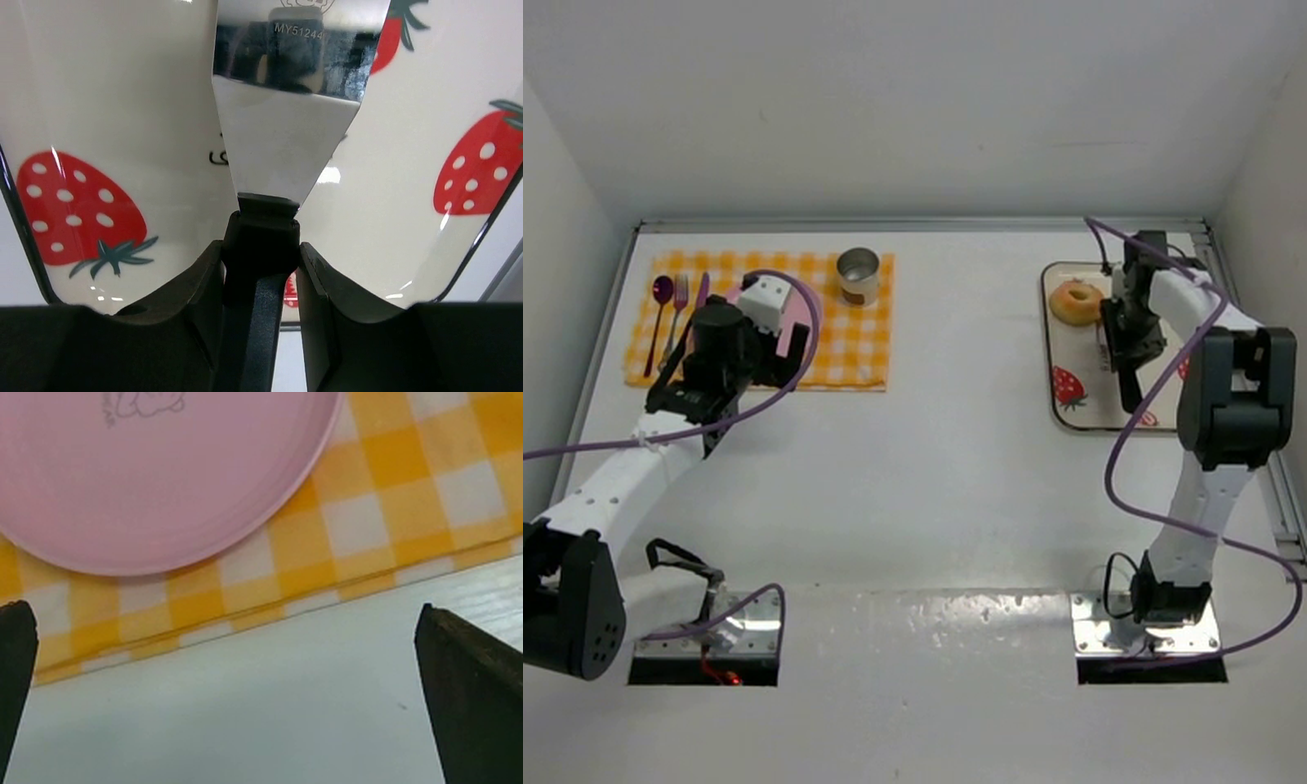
Prompt: Distance of the point at [46, 759] from the lens?
Response: 32.1 centimetres

Prompt: What is the true 3D distance from the point at [214, 680] to the point at [118, 680]?
Response: 4.7 centimetres

Prompt: Compute the depth of the point at [335, 654] in camera coordinates.
Response: 29.9 centimetres

Prompt: What's the z-distance of the point at [214, 680] from the camera?
Response: 30.8 centimetres

Prompt: In this picture, how far from the camera is the point at [118, 680]?
Response: 31.8 centimetres

Prompt: From where this photo was taken, how far away is the point at [16, 468]?
Response: 32.8 centimetres

